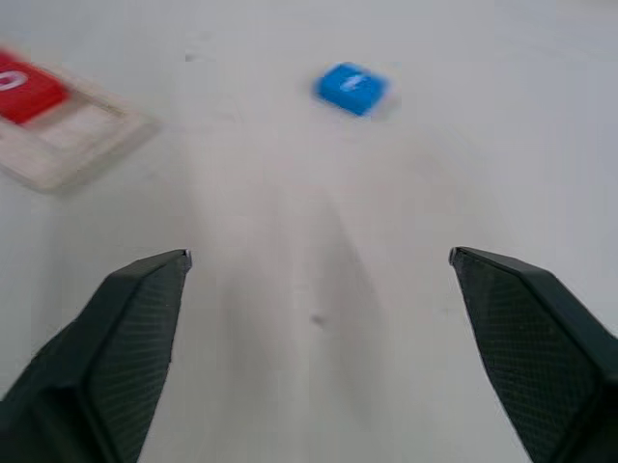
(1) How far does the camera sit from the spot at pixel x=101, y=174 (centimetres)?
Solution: 17.4 cm
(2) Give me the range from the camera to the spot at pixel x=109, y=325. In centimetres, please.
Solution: 6.3 cm
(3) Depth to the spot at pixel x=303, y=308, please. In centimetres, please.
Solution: 14.3 cm
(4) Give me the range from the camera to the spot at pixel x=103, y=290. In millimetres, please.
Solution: 70 mm
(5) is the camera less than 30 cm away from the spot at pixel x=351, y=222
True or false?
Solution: True
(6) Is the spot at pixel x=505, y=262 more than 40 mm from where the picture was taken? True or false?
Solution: True
